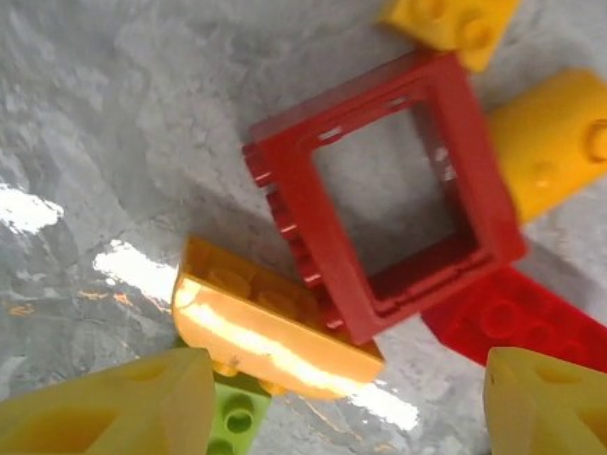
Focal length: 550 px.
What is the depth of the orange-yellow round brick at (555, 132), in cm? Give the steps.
Physical size ≈ 3.3 cm
Edge pixels: (530, 90), (587, 184)
Size in pixels = sqrt((587 - 530)^2 + (184 - 90)^2) = 110 px
Depth = focal length * physical size / size in pixels = 550 * 3.3 / 110 = 16.5 cm
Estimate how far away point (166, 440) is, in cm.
7.2
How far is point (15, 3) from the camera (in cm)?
14.4
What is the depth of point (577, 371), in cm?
7.8
